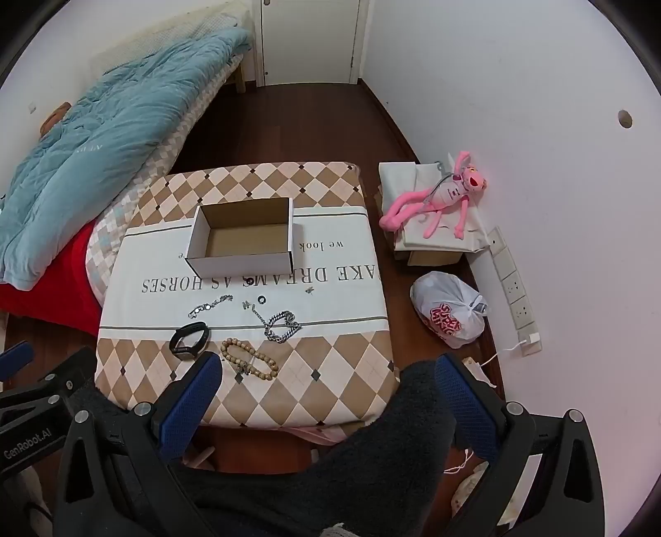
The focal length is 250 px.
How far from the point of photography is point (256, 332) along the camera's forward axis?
0.395 m

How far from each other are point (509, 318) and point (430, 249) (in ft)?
1.223

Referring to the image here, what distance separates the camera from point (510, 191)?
0.625 metres

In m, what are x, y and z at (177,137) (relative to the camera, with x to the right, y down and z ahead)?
(-0.533, -0.508, 0.678)

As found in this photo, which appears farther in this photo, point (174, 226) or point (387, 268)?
point (387, 268)

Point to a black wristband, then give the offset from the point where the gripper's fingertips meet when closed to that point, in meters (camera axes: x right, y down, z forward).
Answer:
(189, 340), offset (-0.236, 0.064, 0.248)

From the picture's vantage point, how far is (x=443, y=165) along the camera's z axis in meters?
0.932

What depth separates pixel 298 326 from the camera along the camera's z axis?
0.402 metres

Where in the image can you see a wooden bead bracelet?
(249,357)

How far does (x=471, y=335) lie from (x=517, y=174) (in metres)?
0.551

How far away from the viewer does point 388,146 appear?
139.1cm

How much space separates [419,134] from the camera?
1138 millimetres

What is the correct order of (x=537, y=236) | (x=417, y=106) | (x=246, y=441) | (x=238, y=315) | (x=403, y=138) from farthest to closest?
(x=403, y=138), (x=417, y=106), (x=246, y=441), (x=537, y=236), (x=238, y=315)

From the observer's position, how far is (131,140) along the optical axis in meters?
0.454

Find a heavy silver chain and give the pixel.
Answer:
[283,326]

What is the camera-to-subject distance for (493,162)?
2.194 feet

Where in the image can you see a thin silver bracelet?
(211, 306)

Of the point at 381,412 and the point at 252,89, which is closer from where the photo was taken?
the point at 381,412

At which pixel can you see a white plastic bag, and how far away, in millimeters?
(450, 310), 730 millimeters

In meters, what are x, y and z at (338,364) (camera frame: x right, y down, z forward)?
(0.015, 0.130, 0.381)

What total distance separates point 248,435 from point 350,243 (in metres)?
0.659

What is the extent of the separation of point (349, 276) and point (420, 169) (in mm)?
753

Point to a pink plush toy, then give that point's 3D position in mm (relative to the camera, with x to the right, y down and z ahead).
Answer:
(437, 198), at (403, -305, 847)
